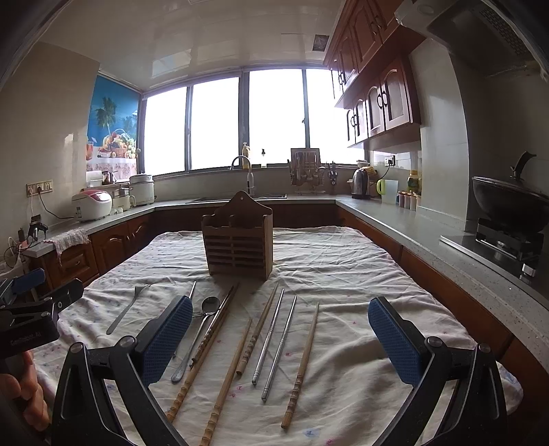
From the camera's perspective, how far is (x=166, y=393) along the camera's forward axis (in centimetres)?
16.3

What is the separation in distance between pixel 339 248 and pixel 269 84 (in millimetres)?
2153

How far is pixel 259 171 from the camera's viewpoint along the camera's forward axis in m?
1.951

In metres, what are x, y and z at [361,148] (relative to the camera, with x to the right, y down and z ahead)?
(0.891, -0.933, 2.017)

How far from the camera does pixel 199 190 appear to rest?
2.051 metres

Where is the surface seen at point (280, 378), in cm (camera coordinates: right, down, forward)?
(0.2, 16.3, 20.2)

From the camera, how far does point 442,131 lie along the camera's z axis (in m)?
0.610

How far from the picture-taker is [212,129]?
80.98 inches

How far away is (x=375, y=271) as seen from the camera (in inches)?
17.69

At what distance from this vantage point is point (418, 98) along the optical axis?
71.2 centimetres

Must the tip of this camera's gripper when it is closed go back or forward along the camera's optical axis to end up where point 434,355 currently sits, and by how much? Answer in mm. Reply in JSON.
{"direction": "back", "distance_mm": 78}

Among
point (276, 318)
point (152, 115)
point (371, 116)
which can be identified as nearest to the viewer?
point (276, 318)

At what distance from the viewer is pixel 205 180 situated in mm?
2022

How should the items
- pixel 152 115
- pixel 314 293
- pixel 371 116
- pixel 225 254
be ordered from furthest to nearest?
pixel 152 115 > pixel 371 116 > pixel 225 254 > pixel 314 293

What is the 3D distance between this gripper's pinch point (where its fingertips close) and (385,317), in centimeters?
6.6

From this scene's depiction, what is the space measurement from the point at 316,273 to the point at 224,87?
2.392 m

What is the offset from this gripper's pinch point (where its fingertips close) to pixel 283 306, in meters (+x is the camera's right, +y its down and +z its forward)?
(0.007, 0.086, 0.223)

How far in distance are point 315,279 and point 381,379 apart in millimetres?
280

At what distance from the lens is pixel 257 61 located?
1.735 metres

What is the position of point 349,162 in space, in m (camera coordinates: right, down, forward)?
(0.743, -0.769, 2.063)

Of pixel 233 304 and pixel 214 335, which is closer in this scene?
pixel 214 335

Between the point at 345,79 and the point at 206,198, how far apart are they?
1.651m

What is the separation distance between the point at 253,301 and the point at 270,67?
2449 millimetres

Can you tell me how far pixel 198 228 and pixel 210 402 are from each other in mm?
1502

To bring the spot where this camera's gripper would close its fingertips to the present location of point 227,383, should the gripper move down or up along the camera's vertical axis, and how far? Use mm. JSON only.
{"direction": "down", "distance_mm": 129}

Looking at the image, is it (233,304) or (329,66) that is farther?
(329,66)
